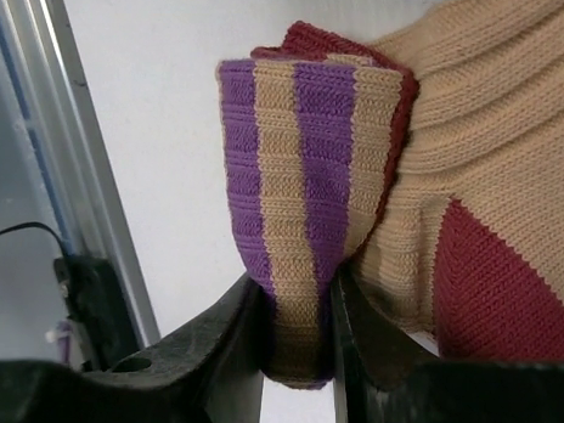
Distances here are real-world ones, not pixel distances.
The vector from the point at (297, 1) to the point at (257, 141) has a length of 53 millimeters.
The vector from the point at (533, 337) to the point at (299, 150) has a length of 66 millimeters.
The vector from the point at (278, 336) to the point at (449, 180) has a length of 56 millimeters.
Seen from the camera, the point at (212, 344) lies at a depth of 86 millimeters.
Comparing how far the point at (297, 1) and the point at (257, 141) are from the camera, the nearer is the point at (257, 141).
